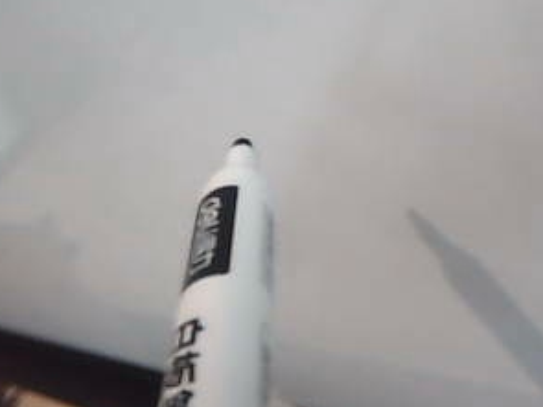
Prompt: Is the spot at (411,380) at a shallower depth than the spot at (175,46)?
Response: Nope.

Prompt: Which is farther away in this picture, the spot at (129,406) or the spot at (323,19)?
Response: The spot at (129,406).

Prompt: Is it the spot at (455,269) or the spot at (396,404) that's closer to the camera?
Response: The spot at (455,269).

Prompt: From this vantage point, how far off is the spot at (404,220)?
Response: About 11.1 inches.

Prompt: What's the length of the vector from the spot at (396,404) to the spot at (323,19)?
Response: About 8.1 inches.

